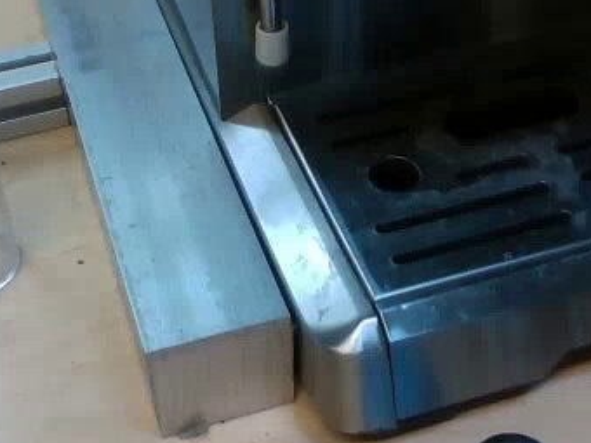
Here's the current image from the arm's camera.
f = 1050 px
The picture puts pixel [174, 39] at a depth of 47 cm.
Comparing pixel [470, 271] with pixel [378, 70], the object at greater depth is pixel [378, 70].
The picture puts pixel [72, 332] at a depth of 41 cm.
